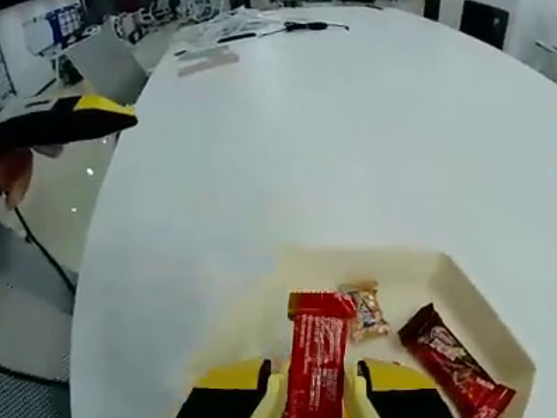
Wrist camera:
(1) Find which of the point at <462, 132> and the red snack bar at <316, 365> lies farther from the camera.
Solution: point at <462, 132>
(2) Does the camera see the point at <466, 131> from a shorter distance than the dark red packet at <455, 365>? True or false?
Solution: False
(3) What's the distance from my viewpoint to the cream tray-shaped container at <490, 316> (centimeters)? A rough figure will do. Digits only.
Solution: 15
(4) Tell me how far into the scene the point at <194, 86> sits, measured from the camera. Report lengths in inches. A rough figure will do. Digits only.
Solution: 22
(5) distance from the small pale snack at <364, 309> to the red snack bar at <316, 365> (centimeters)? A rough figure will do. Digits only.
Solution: 9
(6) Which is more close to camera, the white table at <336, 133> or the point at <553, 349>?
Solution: point at <553, 349>
